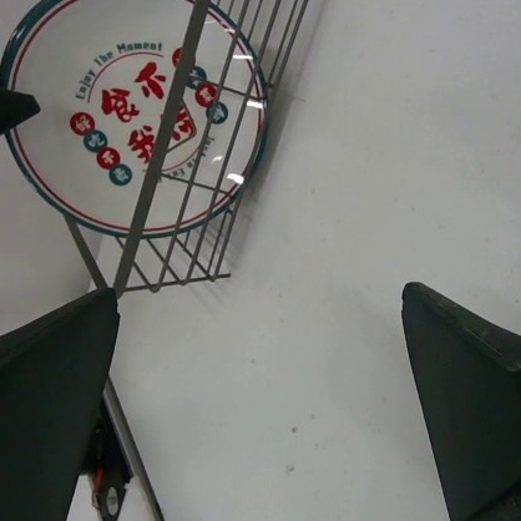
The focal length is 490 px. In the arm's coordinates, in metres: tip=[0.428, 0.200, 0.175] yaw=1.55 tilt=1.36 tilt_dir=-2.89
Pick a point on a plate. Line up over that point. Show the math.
Plate: pixel (95, 50)
Where the gripper would land: (516, 336)
Error right in the picture ≈ -0.196 m
Error up in the picture ≈ 0.221 m
Picture right, in the arm's axes = (cos(yaw), sin(yaw)) = (cos(1.55), sin(1.55)) = (0.021, 1.000)
Picture up, in the arm's axes = (-sin(yaw), cos(yaw)) = (-1.000, 0.021)
Move = error right × picture right + error up × picture up = -0.196 × (0.021, 1.000) + 0.221 × (-1.000, 0.021) = (-0.225, -0.191) m
Target = tip + move = (0.428, 0.200) + (-0.225, -0.191) = (0.203, 0.009) m
Distance to move = √((-0.225)² + (-0.191)²) = 0.295 m
Lined up before the move (within 0.02 m)? 0.295 ≥ 0.02, so no
